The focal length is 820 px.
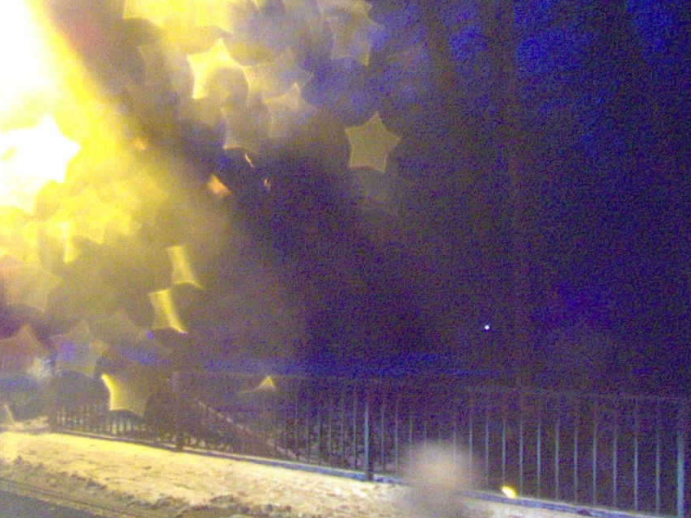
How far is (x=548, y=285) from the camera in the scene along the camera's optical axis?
680 inches

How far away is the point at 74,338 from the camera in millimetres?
70758

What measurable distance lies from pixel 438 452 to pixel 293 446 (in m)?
3.30

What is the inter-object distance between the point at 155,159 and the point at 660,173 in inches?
557

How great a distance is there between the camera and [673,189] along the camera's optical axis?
61.3 feet

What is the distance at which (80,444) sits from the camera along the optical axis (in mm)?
10004

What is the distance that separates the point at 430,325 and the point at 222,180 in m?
36.6

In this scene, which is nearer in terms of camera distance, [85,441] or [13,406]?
[85,441]

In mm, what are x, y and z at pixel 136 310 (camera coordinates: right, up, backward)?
(-18217, -4291, -69981)

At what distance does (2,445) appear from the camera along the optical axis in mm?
9798

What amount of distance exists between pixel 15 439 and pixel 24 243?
2.87 metres

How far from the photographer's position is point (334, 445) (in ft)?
44.6

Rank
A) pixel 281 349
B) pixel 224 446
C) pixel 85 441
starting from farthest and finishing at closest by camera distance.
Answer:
1. pixel 281 349
2. pixel 224 446
3. pixel 85 441

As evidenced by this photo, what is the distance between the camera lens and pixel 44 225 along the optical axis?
62.3ft

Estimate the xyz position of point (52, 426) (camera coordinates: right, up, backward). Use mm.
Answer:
(-4493, -2484, -12164)

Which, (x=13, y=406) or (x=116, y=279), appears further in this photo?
(x=116, y=279)

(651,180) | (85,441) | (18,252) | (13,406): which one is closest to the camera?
(85,441)

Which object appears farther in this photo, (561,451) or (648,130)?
(648,130)

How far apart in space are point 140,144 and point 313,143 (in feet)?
24.1

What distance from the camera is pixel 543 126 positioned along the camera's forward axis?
45.7 ft

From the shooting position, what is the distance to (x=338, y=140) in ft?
71.9

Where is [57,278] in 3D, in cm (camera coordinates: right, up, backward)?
(-2580, -169, -7173)

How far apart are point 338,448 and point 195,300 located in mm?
3977
